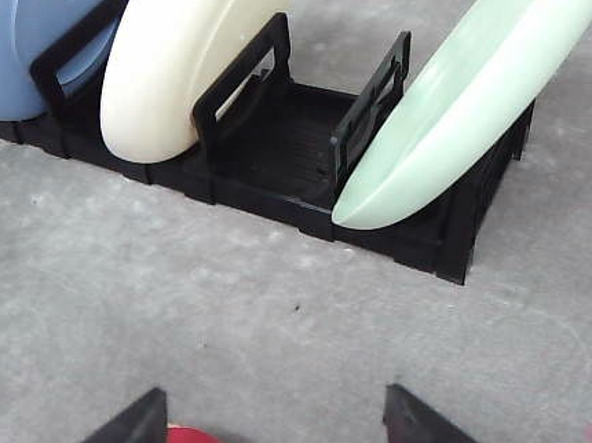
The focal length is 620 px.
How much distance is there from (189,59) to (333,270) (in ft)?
0.460

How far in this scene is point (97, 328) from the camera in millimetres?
377

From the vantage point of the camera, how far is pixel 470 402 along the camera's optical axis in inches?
11.54

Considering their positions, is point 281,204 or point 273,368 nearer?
point 273,368

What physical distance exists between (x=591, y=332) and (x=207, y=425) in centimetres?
19.5

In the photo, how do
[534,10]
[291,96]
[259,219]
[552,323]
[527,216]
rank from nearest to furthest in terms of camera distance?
1. [534,10]
2. [552,323]
3. [527,216]
4. [259,219]
5. [291,96]

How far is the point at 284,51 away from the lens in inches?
16.77

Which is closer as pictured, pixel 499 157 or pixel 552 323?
pixel 552 323

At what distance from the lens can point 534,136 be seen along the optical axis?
388 millimetres

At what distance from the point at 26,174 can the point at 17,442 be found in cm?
22.6

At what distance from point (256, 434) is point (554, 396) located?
0.466 ft

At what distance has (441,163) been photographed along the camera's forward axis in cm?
25.9

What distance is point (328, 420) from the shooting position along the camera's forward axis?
0.998 feet

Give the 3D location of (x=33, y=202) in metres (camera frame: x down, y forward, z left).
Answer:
(-0.014, 0.464, 0.197)

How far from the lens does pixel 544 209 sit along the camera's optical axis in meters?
0.352

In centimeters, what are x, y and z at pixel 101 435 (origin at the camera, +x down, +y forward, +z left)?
(3.5, 10.0, 3.2)

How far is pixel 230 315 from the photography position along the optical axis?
14.12 inches

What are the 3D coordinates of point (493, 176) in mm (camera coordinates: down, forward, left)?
(-24, 345, -107)

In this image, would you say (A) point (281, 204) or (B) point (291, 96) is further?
(B) point (291, 96)

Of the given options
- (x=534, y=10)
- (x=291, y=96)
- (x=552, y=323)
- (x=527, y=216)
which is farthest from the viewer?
(x=291, y=96)

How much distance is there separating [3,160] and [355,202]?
1.108ft

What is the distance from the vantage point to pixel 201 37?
31.7cm

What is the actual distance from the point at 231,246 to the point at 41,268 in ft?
0.452
